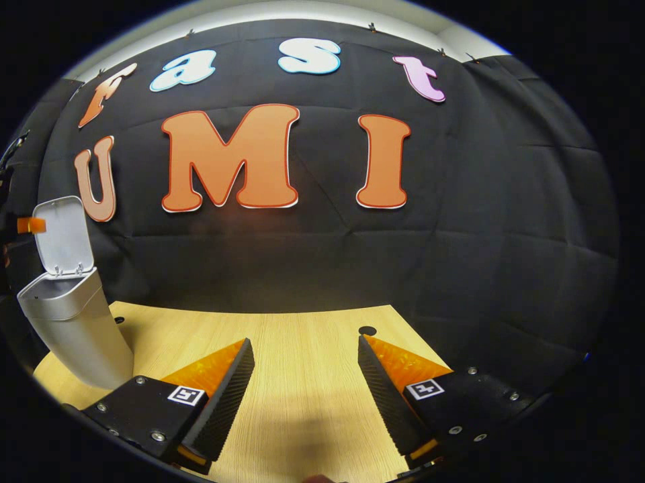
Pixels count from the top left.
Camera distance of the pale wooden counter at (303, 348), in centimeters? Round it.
49
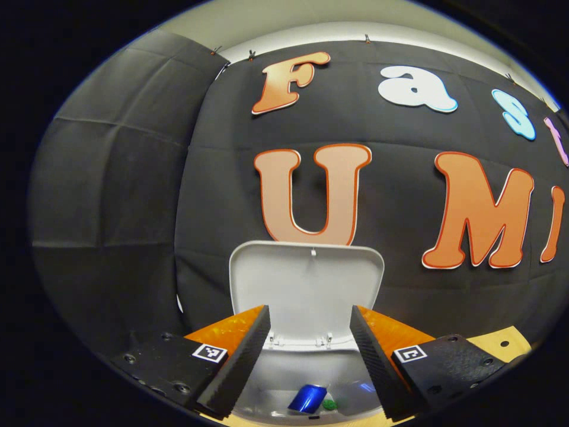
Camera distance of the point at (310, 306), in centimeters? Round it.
24
